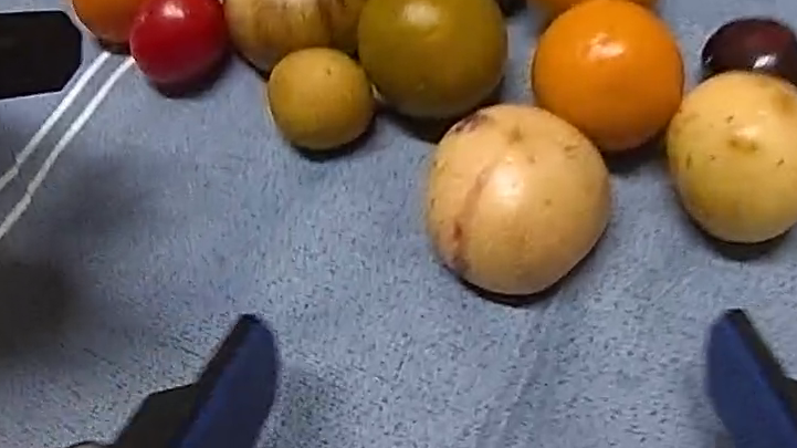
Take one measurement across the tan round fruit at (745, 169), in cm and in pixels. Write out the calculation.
True span ≈ 3.7 cm
Edges: (745, 72), (745, 242)
Span in the image = 242 - 72 = 170 px
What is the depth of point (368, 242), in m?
0.154
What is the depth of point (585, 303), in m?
0.144
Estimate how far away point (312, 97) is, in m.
0.158
